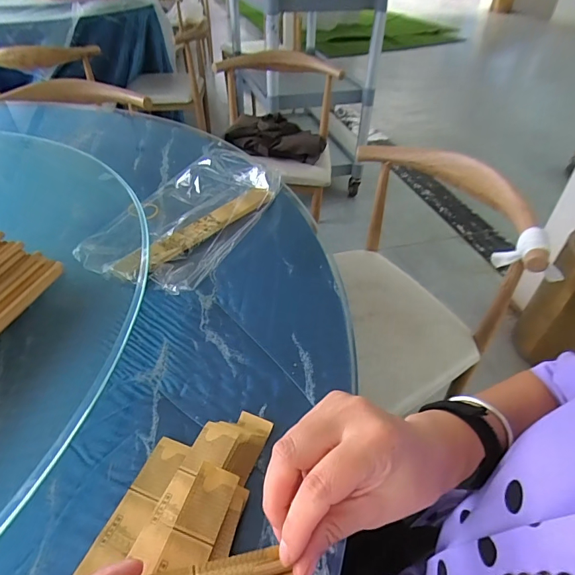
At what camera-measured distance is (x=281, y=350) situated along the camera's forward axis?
0.406 m

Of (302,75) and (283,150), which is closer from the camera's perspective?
(283,150)

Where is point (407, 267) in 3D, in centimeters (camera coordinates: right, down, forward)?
(48.8, -8.0, 162.0)

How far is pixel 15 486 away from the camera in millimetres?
294

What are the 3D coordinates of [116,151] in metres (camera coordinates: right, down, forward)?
(-0.320, -0.254, 0.740)

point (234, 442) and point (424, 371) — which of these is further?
point (424, 371)

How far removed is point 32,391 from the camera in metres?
0.363

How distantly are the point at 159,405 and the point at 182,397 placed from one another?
0.021 metres

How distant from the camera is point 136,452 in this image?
0.330 metres

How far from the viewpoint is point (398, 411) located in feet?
2.336

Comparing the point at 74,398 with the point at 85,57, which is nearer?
the point at 74,398

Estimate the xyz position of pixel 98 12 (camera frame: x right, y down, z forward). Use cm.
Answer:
(-90.6, -131.5, 190.0)

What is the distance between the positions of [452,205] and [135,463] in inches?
78.63

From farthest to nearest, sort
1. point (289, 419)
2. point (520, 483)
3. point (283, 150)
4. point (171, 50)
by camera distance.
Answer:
point (171, 50), point (283, 150), point (289, 419), point (520, 483)

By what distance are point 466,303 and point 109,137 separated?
1.309 m

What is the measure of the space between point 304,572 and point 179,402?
0.659ft

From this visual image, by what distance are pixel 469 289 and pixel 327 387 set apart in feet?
4.457

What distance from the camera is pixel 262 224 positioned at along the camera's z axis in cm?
61.9

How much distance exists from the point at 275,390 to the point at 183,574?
186 millimetres

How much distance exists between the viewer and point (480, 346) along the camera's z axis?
2.664 ft

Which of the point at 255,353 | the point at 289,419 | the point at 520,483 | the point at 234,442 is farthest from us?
the point at 255,353

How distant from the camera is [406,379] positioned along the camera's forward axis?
0.750 meters

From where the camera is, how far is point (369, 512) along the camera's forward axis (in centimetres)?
22.0
